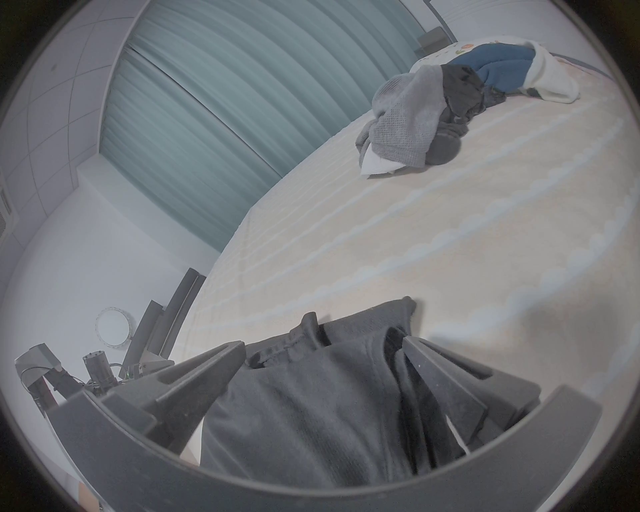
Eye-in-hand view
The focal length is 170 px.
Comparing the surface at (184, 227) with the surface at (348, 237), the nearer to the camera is the surface at (348, 237).
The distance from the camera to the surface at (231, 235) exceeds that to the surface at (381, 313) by 201.6 centimetres.
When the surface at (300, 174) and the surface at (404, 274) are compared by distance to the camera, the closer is the surface at (404, 274).
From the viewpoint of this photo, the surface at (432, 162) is 19.2 centimetres away.
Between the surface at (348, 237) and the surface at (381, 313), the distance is 13.1 centimetres.
